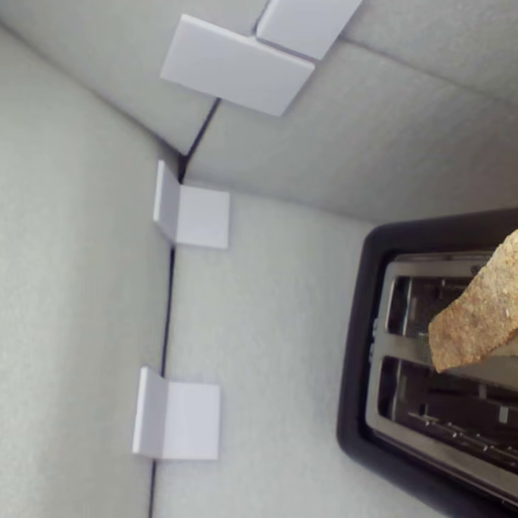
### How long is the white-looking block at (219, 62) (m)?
Somewhere around 0.12 metres.

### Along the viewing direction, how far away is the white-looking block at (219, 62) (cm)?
Close to 45 centimetres.

